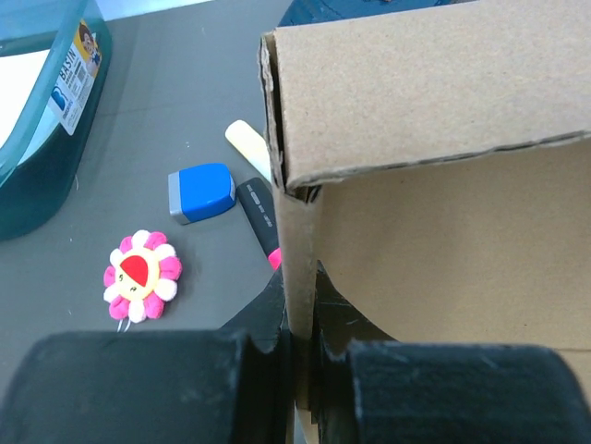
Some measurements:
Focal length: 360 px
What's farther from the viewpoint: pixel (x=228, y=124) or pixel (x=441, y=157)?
pixel (x=228, y=124)
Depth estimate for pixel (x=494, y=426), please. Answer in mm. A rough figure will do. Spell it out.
twenty-nine millimetres
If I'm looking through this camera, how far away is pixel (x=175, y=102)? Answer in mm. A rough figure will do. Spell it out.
three hundred eighty-two millimetres
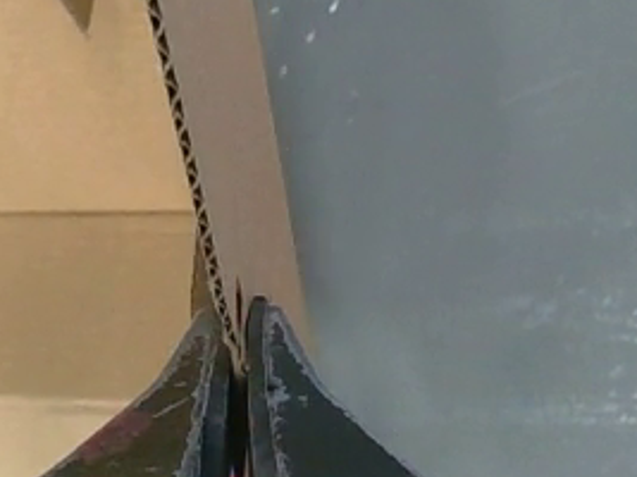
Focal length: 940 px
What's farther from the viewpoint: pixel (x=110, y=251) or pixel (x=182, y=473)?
pixel (x=110, y=251)
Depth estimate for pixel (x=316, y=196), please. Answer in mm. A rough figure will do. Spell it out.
two hundred seventy-seven millimetres
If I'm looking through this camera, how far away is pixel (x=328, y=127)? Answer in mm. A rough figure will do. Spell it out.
two hundred seventy-eight millimetres
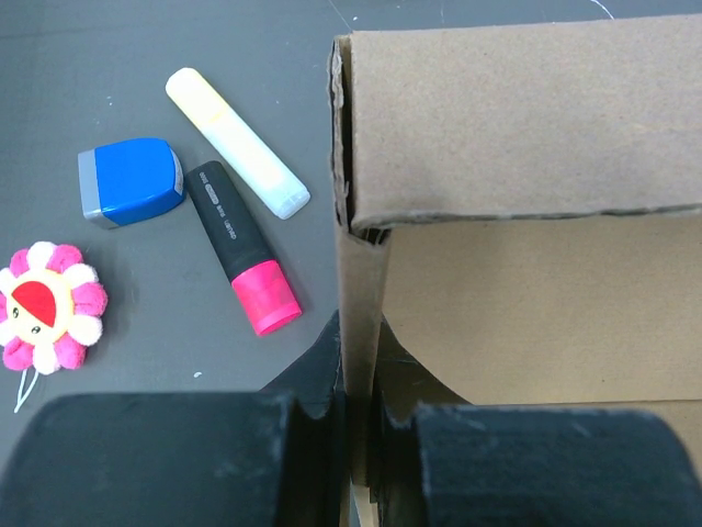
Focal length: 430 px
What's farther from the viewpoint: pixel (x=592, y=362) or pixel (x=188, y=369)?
pixel (x=188, y=369)
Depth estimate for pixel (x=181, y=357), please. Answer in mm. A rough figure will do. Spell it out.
two hundred thirty millimetres
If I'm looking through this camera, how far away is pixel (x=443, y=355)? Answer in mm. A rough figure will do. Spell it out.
one hundred seventy-nine millimetres
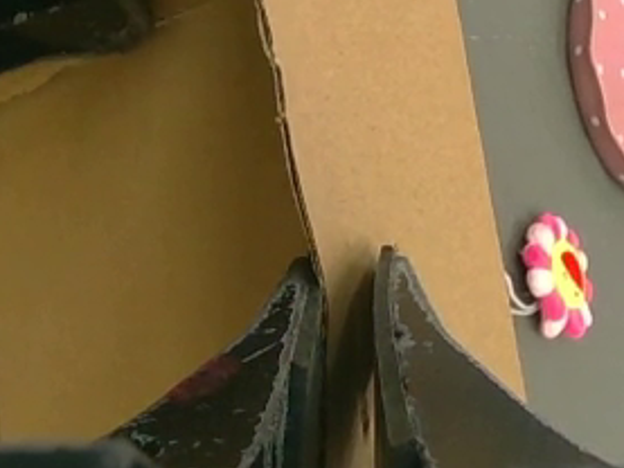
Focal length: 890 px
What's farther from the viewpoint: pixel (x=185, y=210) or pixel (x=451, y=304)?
pixel (x=185, y=210)
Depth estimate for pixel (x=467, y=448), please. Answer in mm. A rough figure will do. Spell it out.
seventy-five millimetres
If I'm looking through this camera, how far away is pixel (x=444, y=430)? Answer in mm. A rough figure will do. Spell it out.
eighty millimetres
